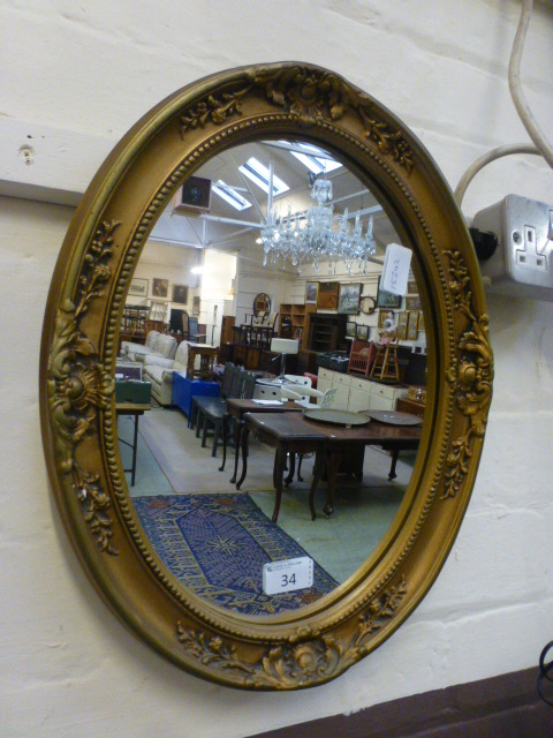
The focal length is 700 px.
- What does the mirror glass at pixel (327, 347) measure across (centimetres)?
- 28.5 cm.
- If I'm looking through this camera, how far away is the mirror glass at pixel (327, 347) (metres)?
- 0.696 m.
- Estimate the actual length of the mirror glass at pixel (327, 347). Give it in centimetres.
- 44.0 cm.
